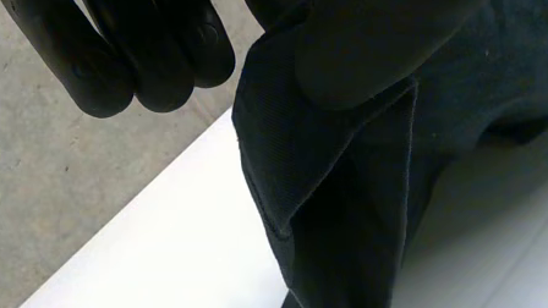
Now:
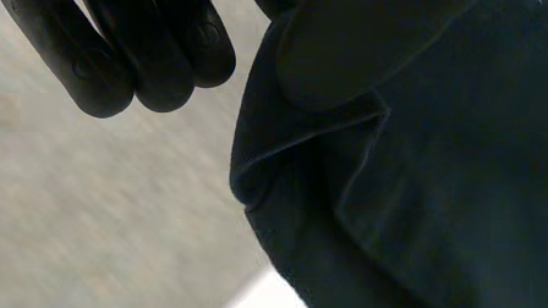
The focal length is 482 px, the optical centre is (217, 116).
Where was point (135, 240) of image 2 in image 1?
[11, 146]
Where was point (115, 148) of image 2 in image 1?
out of view
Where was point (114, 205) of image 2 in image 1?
out of view
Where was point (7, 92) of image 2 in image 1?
out of view
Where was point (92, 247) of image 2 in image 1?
out of view
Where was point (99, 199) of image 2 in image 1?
out of view
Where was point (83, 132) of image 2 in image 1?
out of view
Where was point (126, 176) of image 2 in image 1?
out of view
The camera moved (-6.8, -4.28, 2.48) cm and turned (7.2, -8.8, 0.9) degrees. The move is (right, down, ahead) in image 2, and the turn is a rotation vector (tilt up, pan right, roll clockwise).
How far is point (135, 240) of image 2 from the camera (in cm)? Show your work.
Match in image 1: (11, 146)
Lens distortion: small
With the camera's turn undone = (11, 146) rotated by (-7.2, 8.8, -0.9) degrees = (92, 207)
Disparity in x = 92 - 135 = -43 px
Pixels from centre = 92 - 217 = -125 px
Depth = (focal length * move right - pixels from centre * move ahead) / disparity = (482 * (-6.8) - (-125) * 2.48) / (-43) = (-3277.6 - (-310)) / (-43) = -2967.6 / (-43) = 69.0 cm
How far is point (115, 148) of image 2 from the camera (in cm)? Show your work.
Match in image 1: out of view, so can't triangulate
Estimated depth: about 66.8 cm
